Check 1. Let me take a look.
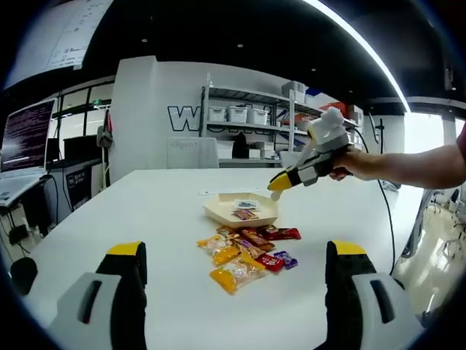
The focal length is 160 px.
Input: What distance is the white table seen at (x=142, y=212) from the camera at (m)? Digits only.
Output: 0.4
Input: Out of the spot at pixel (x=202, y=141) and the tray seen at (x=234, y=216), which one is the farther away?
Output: spot at pixel (x=202, y=141)
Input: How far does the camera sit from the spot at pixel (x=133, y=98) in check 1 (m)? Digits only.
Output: 2.1
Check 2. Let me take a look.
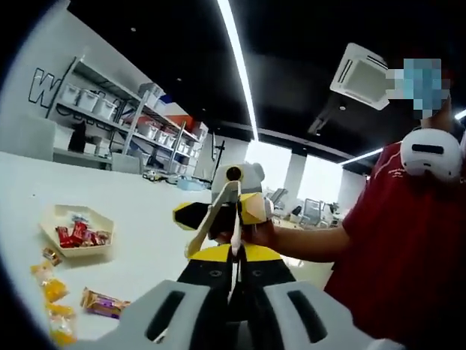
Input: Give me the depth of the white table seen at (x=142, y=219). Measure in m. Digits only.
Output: 0.5
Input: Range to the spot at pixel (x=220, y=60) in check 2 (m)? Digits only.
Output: 2.3
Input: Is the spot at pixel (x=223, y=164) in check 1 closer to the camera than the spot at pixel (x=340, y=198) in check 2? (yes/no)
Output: yes
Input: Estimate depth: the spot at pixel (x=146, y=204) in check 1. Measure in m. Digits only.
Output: 0.5
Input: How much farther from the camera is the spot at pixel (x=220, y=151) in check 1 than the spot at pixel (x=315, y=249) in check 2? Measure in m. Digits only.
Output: 2.3
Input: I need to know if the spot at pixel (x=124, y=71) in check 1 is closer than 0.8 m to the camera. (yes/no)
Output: no
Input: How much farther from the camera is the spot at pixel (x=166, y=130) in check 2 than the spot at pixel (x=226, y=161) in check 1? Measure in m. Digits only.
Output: 1.4
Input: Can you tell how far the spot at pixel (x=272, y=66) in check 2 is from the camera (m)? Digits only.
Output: 2.1
